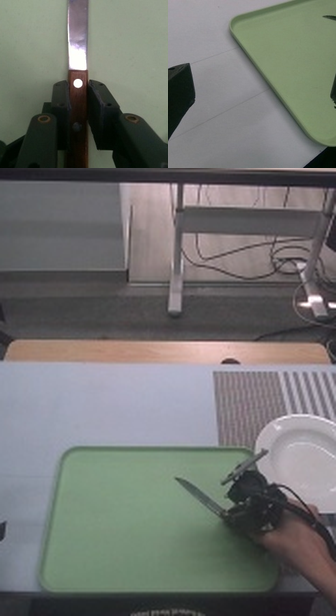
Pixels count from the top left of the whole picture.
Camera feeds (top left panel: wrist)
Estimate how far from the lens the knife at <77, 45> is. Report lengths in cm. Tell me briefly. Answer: Looking through the camera, the knife at <77, 45> is about 10.4 cm away.
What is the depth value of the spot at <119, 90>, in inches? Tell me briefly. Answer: In camera coordinates, the spot at <119, 90> has a depth of 4.6 in.
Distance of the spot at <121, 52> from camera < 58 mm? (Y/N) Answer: N
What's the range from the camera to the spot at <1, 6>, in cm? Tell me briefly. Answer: Measured from the camera, the spot at <1, 6> is 11.5 cm away.
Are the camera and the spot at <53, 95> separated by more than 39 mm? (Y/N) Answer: Y
